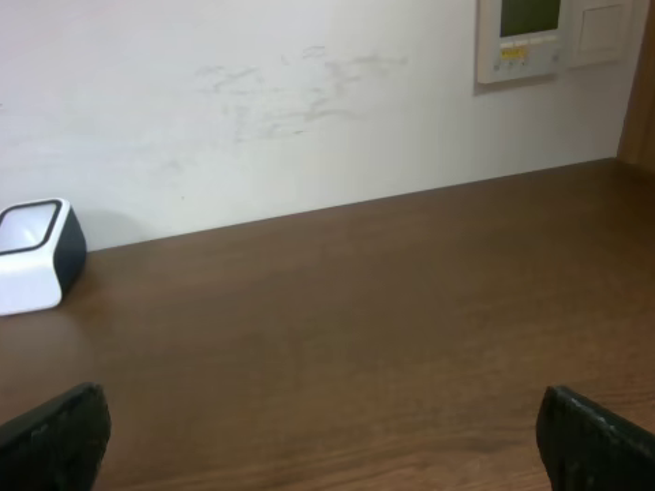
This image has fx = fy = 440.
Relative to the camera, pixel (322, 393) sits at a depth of 333 mm.
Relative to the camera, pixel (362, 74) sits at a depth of 568 mm.
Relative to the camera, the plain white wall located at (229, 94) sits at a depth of 550 mm.
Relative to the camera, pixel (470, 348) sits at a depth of 358 mm.
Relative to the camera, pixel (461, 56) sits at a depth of 581 mm.
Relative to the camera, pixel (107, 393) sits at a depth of 356 mm.
